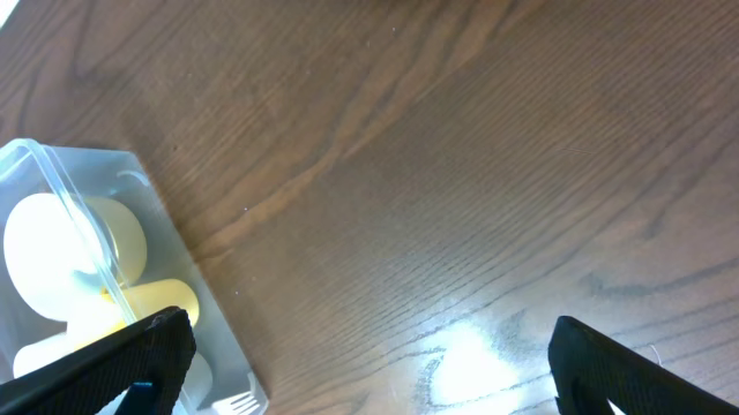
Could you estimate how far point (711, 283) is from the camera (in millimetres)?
257

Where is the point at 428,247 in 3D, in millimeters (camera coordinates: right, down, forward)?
(52, 34, 308)

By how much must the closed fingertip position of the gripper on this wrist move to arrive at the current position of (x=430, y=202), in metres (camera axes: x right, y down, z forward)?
(0.052, -0.038, 0.207)

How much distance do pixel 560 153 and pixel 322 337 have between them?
0.835 ft

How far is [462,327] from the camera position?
31.1cm

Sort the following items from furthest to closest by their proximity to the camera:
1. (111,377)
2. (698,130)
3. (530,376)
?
(530,376)
(698,130)
(111,377)

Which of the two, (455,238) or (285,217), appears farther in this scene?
(285,217)

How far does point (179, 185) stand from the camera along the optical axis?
1.199 feet

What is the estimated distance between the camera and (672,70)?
24.5 cm

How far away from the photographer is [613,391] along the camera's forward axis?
7.0 centimetres

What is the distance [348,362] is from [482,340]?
123mm

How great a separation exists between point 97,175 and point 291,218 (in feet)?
0.61

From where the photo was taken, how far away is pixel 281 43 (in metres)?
0.32

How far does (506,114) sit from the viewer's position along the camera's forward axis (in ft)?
0.91

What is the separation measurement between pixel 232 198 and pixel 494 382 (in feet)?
0.93

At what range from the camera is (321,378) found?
0.36m

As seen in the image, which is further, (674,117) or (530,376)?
(530,376)

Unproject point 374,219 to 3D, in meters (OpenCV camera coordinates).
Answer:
(0.007, 0.011, 0.317)

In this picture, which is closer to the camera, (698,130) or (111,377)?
(111,377)

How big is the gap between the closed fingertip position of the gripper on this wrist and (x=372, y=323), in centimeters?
24.8

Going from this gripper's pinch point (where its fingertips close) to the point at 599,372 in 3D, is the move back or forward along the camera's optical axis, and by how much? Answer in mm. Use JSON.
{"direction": "back", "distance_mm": 21}

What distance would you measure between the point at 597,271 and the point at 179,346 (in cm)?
28.5

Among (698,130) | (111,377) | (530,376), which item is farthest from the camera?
(530,376)

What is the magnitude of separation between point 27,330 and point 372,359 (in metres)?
0.44

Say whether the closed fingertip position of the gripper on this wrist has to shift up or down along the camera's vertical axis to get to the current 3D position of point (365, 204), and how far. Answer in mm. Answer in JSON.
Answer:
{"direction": "up", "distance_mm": 36}

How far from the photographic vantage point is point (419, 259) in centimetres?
31.2

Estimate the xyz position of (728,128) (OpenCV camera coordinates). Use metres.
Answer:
(0.235, -0.050, 0.242)
